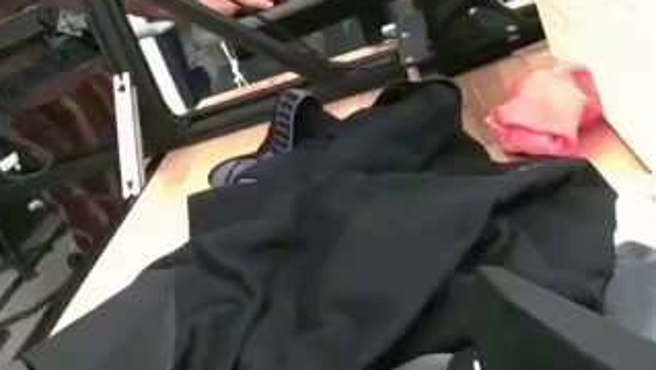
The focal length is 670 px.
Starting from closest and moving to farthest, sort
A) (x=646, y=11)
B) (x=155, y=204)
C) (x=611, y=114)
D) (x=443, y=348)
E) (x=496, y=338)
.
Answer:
(x=496, y=338), (x=443, y=348), (x=646, y=11), (x=611, y=114), (x=155, y=204)

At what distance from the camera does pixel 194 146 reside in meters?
0.769

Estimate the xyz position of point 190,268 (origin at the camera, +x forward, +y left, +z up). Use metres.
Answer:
(0.338, 0.072, -0.043)

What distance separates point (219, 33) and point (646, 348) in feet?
2.303

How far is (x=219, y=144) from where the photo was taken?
0.748 m

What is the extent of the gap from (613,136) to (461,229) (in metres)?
0.235

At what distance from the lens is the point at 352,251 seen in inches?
12.43

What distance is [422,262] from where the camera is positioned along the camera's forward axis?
29.5 centimetres

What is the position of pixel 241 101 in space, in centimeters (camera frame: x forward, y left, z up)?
(83.9, 11.2, 10.6)

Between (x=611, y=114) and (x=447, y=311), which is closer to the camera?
(x=447, y=311)

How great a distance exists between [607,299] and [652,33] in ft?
0.600

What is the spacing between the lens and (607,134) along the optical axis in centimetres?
48.5

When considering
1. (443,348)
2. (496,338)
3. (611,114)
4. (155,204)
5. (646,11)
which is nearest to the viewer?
(496,338)

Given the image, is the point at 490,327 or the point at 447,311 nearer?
the point at 490,327

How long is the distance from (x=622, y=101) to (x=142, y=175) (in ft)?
1.559

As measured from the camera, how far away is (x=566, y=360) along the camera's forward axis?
0.262ft

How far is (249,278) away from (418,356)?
0.324 ft

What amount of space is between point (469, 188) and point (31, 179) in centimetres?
70.3

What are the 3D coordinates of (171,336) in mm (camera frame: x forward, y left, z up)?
(99, 24, -23)

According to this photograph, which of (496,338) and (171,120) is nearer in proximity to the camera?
(496,338)

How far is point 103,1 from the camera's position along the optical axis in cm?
69.8

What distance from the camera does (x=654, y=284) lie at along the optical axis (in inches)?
9.05

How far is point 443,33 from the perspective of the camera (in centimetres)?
72.5
